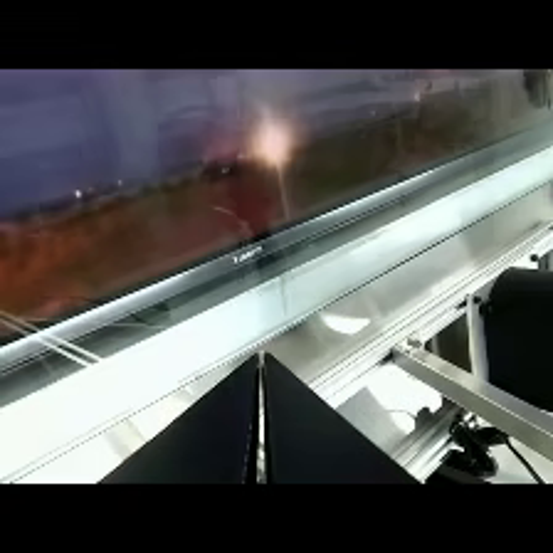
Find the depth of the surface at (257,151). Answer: Roughly 40.1 cm.
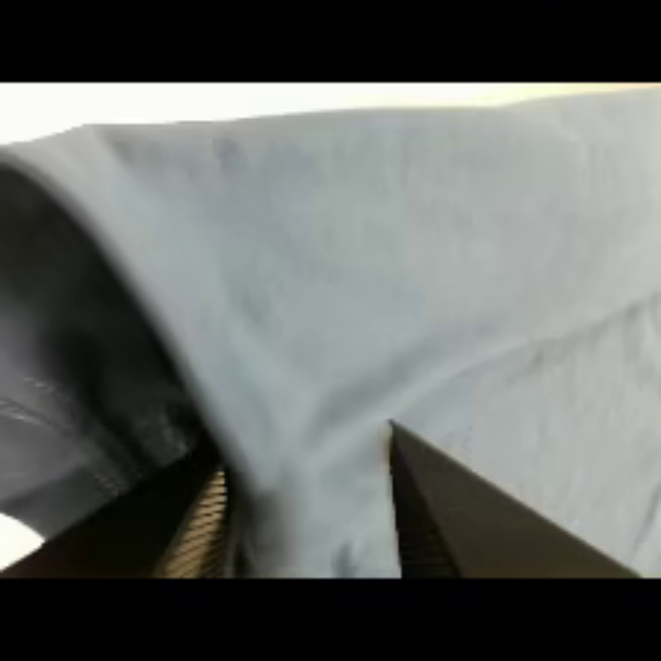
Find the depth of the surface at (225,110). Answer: Roughly 18.4 cm.
